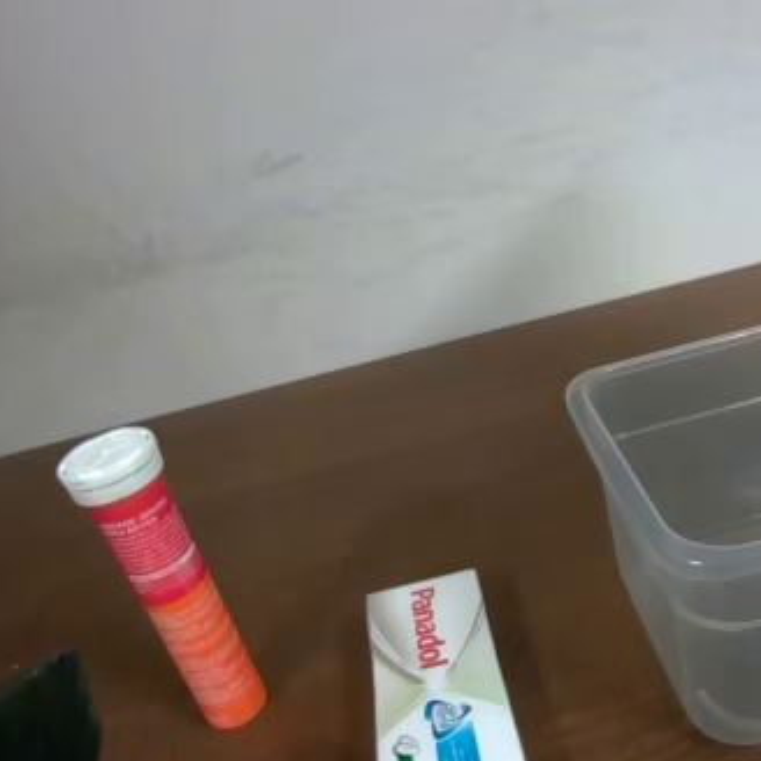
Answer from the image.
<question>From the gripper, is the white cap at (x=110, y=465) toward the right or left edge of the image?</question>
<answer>left</answer>
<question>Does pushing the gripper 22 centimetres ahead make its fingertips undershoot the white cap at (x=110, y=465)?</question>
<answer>No</answer>
